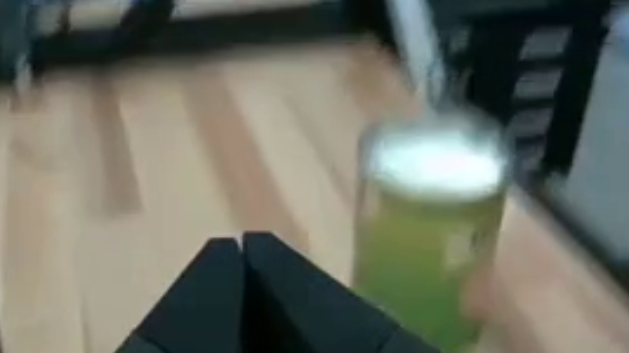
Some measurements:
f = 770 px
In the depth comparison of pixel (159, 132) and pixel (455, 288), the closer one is pixel (455, 288).
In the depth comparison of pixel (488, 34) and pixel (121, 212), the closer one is pixel (121, 212).
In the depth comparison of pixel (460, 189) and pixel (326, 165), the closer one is pixel (460, 189).
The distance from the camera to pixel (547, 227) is 0.48 m.
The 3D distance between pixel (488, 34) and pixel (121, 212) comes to 0.40 m.
